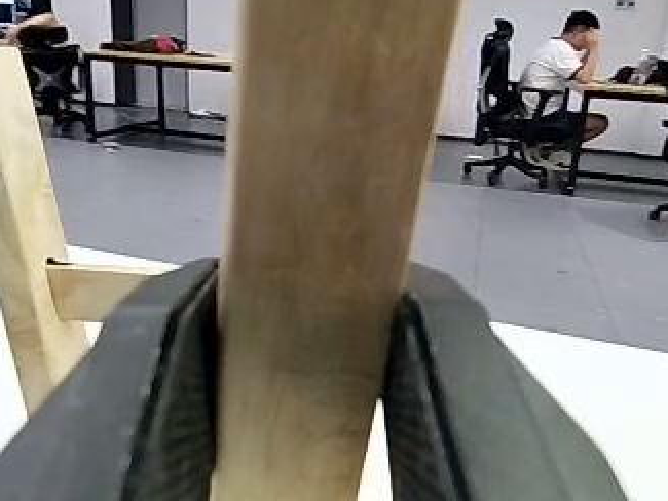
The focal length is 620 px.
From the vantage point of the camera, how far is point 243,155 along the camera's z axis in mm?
75

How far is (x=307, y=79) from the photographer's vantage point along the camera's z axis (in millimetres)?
72

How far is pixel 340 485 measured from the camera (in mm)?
90

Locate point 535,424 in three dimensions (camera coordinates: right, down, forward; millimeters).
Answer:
(20, 18, 66)

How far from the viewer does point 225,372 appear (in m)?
0.084

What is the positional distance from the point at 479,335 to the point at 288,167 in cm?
3.1

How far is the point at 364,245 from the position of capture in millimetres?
77

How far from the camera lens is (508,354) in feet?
0.248

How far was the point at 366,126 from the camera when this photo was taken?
0.073 m

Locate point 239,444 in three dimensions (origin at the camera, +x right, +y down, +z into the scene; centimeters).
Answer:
(-1.3, 2.7, 8.8)

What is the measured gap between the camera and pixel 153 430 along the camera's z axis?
65mm

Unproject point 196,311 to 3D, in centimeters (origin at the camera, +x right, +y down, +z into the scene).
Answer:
(-1.8, 0.8, 8.3)

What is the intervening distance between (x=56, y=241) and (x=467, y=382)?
0.189 meters

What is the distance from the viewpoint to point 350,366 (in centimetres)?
8.3
